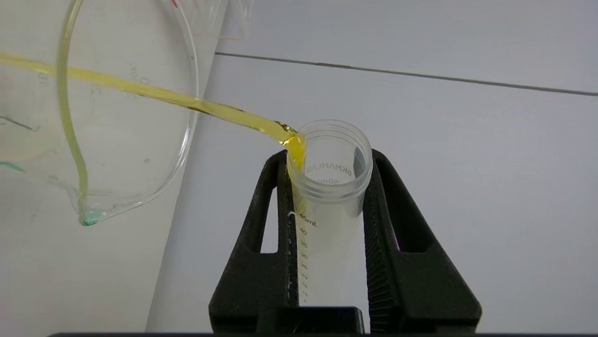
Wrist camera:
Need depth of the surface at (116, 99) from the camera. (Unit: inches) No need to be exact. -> Approximately 9 inches.
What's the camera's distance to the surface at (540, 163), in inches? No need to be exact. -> Approximately 15 inches.
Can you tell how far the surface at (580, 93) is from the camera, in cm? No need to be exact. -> Approximately 42 centimetres.
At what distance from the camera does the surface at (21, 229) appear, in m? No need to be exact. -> Approximately 0.17 metres.
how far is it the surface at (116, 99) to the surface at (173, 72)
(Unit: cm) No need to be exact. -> Approximately 10 centimetres.
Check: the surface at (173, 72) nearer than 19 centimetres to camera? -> No.
